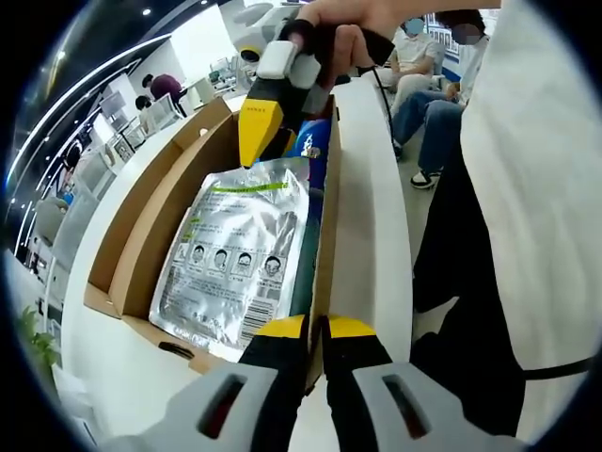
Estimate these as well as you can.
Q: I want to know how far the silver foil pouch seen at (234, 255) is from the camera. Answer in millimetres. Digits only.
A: 137
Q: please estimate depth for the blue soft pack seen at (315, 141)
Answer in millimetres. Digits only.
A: 201
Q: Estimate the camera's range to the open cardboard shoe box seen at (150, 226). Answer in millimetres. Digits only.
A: 140
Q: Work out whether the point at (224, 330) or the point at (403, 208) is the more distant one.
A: point at (403, 208)
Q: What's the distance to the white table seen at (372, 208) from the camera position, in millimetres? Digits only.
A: 219
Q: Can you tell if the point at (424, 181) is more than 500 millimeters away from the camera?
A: Yes
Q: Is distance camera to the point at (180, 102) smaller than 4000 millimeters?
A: Yes
